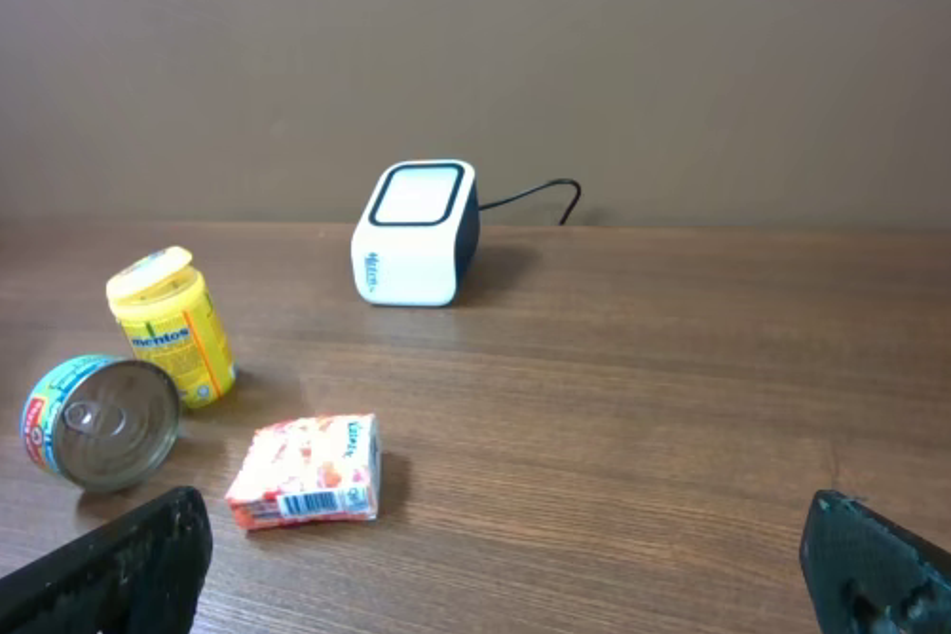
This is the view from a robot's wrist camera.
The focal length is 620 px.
Before I do anything, I need to know how wide the snack packet is. Measure in meters.
I'd estimate 0.072 meters.
how far away is the yellow container from the camera in this shot
Measure in meters.
Depth: 0.381 meters.
